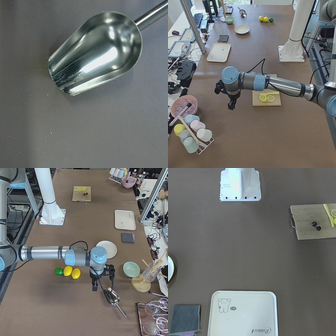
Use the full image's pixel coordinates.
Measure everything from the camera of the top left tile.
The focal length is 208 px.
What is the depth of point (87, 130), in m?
0.34
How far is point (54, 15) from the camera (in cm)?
34.0
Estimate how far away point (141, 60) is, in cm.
34.8
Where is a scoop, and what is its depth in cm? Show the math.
Pixel: (96, 51)
Opposite edges: (107, 11), (139, 57)
Apparent size = √((139 − 107)² + (57 − 11)²) = 56 px
True size ≈ 8.1 cm
Depth = focal length × true size / apparent size = 208 × 8.1 / 56 = 30.1 cm
